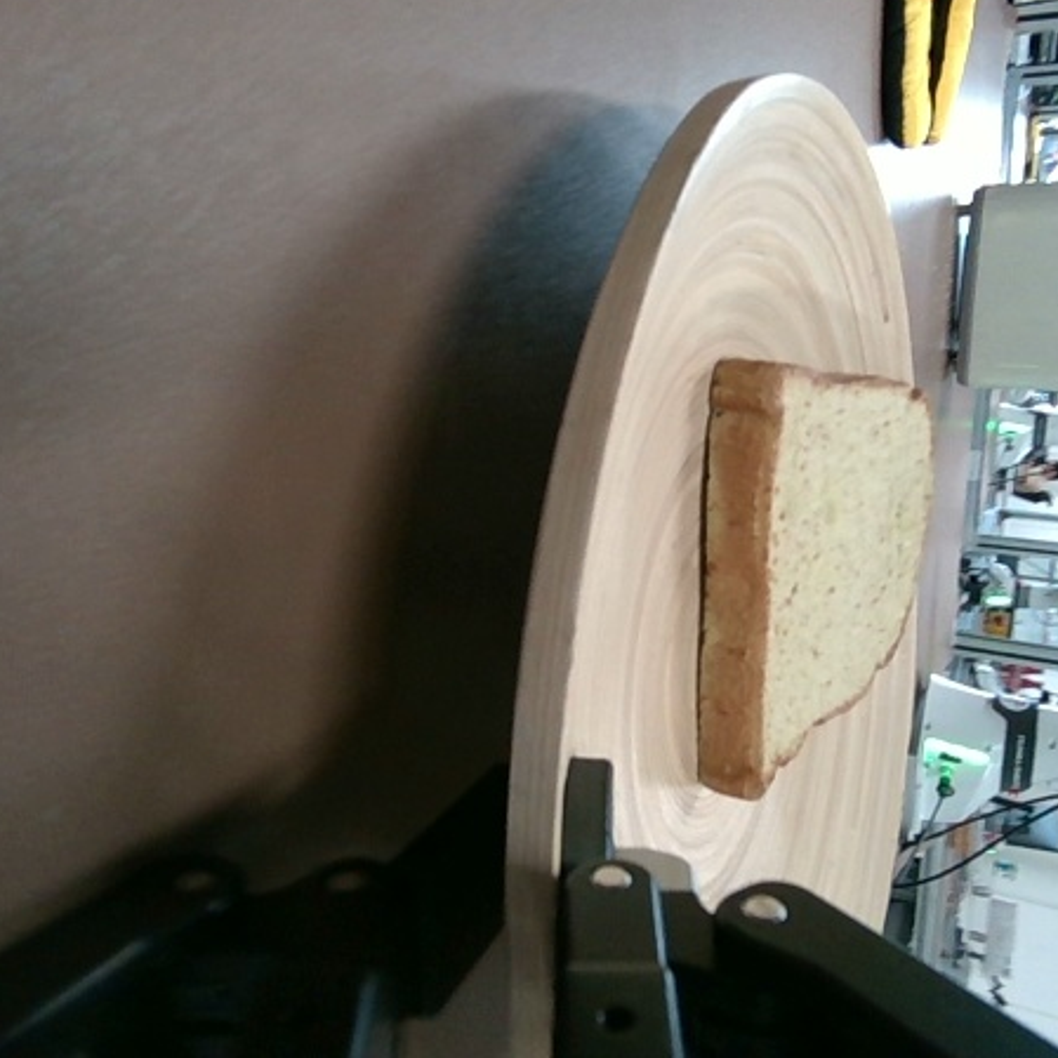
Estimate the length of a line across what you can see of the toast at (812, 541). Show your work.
Real size ~ 10.8 cm
Opposite edges: (798, 751), (824, 375)
Size in the image = sqrt((824 - 798)**2 + (751 - 375)**2) = 377 px
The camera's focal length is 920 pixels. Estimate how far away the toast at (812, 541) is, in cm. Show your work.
Distance = focal length * real size / size in the image = 920 * 10.8 / 377 = 26.4 cm
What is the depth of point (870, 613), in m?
0.30
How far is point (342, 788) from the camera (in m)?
0.15
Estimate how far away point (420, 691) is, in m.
0.17
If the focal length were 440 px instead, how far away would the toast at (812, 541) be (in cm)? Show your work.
Distance = focal length * real size / size in the image = 440 * 10.8 / 377 = 12.6 cm
